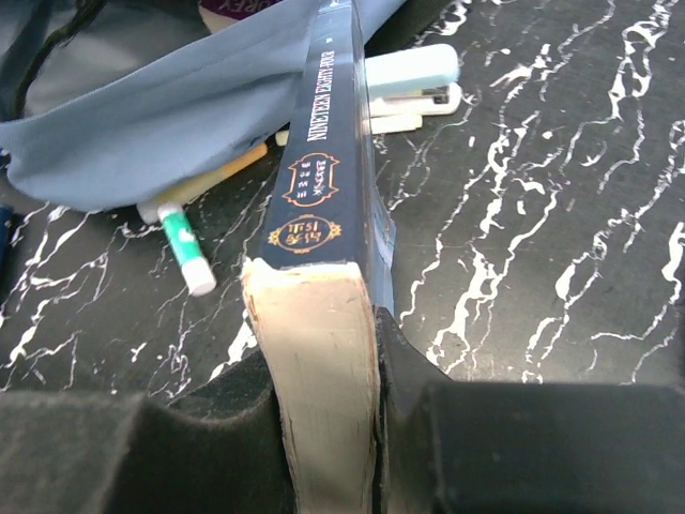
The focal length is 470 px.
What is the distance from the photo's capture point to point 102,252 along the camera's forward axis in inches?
15.83

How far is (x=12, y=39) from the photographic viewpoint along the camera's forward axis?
38.2 centimetres

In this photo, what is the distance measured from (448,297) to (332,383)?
0.268 m

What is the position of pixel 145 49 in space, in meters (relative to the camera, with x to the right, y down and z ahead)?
(-0.173, -0.182, 0.415)

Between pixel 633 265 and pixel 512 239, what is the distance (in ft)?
0.276

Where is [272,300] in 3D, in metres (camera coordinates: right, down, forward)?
(-0.010, 0.006, 0.066)

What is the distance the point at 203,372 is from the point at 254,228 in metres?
0.118

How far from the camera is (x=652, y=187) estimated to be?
13.00 inches

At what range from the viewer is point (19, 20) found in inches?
15.21

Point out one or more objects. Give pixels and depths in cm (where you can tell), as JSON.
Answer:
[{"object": "green-and-white marker", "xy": [184, 252], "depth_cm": 36.4}, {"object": "yellow pencil", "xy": [211, 177]}]

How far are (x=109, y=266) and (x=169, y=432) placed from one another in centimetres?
39.6

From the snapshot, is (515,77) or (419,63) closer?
(419,63)

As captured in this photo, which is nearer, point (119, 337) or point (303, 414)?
point (303, 414)

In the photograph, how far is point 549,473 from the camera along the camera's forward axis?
2.9cm

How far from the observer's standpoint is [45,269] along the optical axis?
1.337ft

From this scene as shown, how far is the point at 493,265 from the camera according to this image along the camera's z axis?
0.334 m

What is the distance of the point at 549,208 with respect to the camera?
1.116ft

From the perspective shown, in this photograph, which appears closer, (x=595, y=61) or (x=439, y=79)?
(x=439, y=79)
